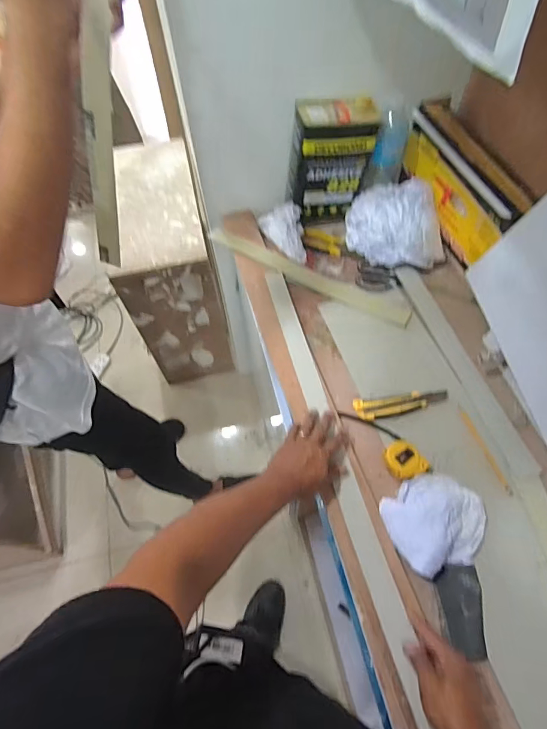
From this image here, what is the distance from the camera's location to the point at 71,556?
1.406m

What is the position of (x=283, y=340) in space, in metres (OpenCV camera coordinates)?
(0.022, -0.049, 0.838)

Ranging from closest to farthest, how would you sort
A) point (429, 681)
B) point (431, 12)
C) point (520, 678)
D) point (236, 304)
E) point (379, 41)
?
1. point (431, 12)
2. point (429, 681)
3. point (520, 678)
4. point (379, 41)
5. point (236, 304)

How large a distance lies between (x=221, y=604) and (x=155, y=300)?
3.219ft

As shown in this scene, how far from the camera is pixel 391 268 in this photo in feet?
3.020

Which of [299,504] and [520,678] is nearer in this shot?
[520,678]

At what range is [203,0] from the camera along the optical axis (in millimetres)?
693

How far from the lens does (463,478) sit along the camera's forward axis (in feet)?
2.369

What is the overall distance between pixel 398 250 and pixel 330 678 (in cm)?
125.3

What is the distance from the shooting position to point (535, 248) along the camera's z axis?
69.4cm

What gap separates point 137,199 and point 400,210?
83.5 centimetres

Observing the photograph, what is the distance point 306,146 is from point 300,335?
0.381 meters

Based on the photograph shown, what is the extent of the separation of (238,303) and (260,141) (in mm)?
492

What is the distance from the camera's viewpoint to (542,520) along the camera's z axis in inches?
26.23

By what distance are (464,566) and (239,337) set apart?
0.987 meters

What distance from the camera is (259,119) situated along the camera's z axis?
2.835 feet

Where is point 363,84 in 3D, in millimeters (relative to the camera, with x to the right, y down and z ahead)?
(173, -542, 789)

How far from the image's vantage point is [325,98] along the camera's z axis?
818 millimetres

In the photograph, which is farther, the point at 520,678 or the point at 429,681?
the point at 520,678

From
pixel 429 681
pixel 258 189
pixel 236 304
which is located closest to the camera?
pixel 429 681

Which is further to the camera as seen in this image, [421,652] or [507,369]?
[507,369]

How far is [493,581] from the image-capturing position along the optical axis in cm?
65.9

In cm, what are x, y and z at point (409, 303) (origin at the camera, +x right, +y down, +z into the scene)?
(29.5, -13.2, 88.4)
